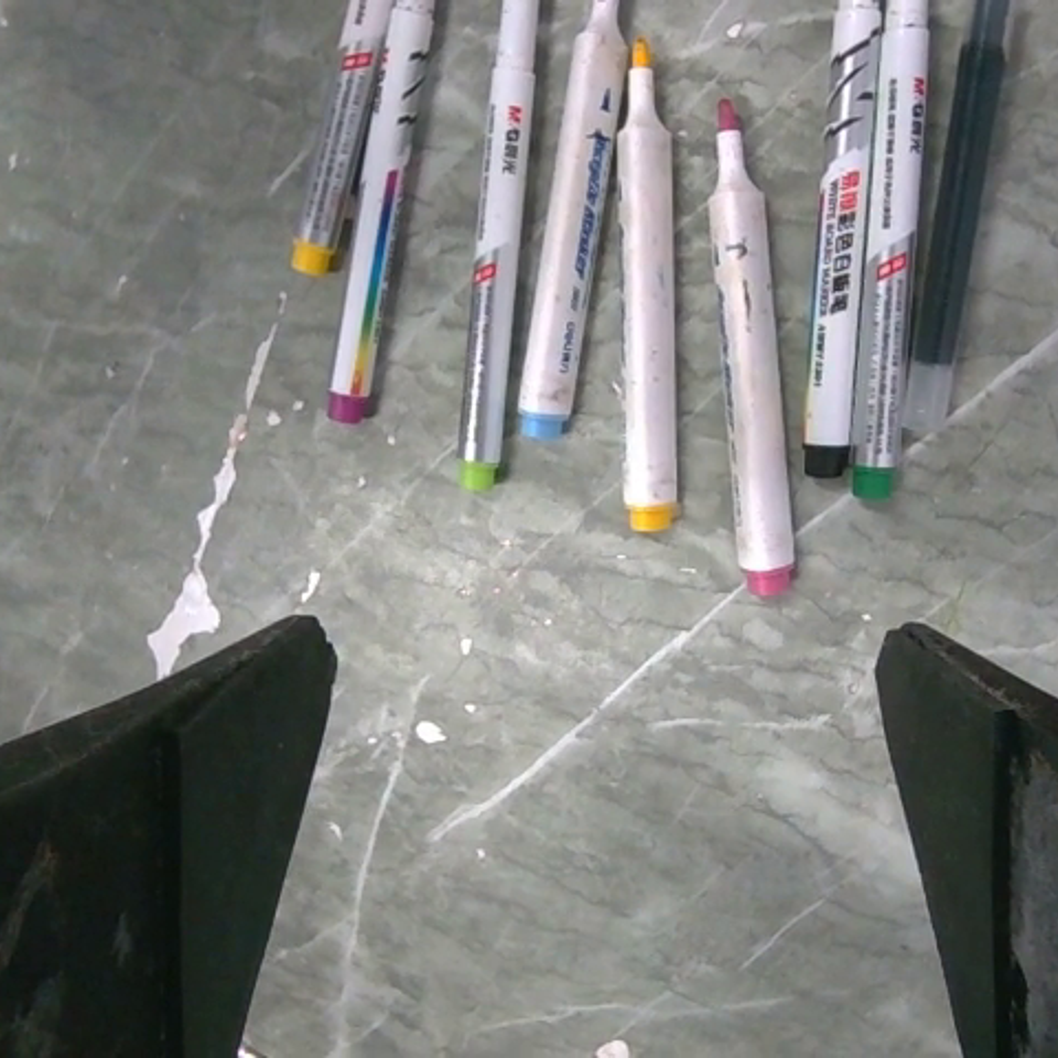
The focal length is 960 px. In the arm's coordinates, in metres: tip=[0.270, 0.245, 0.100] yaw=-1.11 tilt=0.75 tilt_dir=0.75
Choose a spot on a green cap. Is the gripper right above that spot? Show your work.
Green cap: pixel (873, 479)
Where the gripper would land: (714, 542)
Offset right in the image ≈ 0.038 m
Offset up in the image ≈ 0.018 m
Image right, in the arm's axes = (cos(yaw), sin(yaw)) = (cos(-1.11), sin(-1.11)) = (0.445, -0.896)
Image up, in the arm's axes = (-sin(yaw), cos(yaw)) = (0.896, 0.445)
Move = offset right × image right + offset up × image up = 0.038 × (0.445, -0.896) + 0.018 × (0.896, 0.445) = (0.033, -0.026) m
Goal = tip + move = (0.270, 0.245) + (0.033, -0.026) = (0.303, 0.219) m
Length of the move = √(0.033² + (-0.026)²) = 0.042 m
Lined up (within 0.02 m)? 0.042 ≥ 0.02, so no
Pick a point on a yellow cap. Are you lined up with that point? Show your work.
Yellow cap: pixel (653, 519)
Where the gripper would land: (714, 542)
Offset right in the image ≈ -0.013 m
Offset up in the image ≈ 0.006 m
Image right, in the arm's axes = (cos(yaw), sin(yaw)) = (cos(-1.11), sin(-1.11)) = (0.445, -0.896)
Image up, in the arm's axes = (-sin(yaw), cos(yaw)) = (0.896, 0.445)
Move = offset right × image right + offset up × image up = -0.013 × (0.445, -0.896) + 0.006 × (0.896, 0.445) = (0.000, 0.014) m
Goal = tip + move = (0.270, 0.245) + (0.000, 0.014) = (0.270, 0.259) m
Length of the move = √(0.000² + 0.014²) = 0.014 m
Lined up (within 0.02 m)? 0.014 < 0.02, so yes
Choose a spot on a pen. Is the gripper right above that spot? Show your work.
Pen: pixel (510, 89)
Where the gripper would land: (714, 542)
Offset right in the image ≈ -0.047 m
Offset up in the image ≈ 0.106 m
Image right, in the arm's axes = (cos(yaw), sin(yaw)) = (cos(-1.11), sin(-1.11)) = (0.445, -0.896)
Image up, in the arm's axes = (-sin(yaw), cos(yaw)) = (0.896, 0.445)
Move = offset right × image right + offset up × image up = -0.047 × (0.445, -0.896) + 0.106 × (0.896, 0.445) = (0.074, 0.089) m
Goal = tip + move = (0.270, 0.245) + (0.074, 0.089) = (0.344, 0.334) m
Length of the move = √(0.074² + 0.089²) = 0.116 m
Lined up (within 0.02 m)? 0.116 ≥ 0.02, so no
